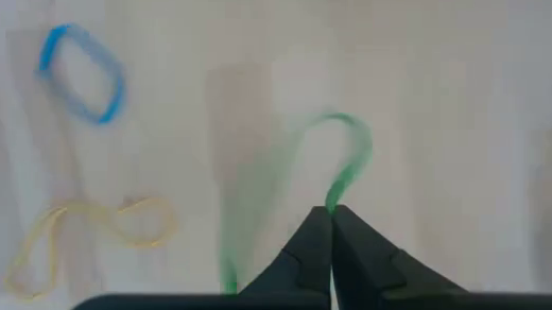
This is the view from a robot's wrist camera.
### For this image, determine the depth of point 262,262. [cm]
24.8

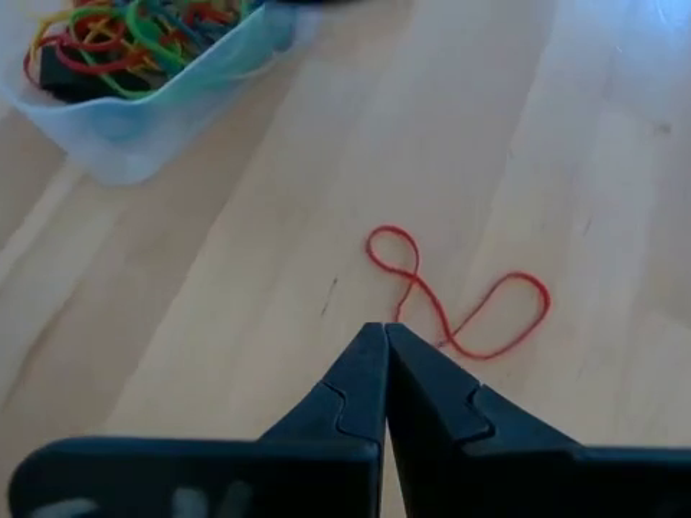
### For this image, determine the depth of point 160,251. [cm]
24.5

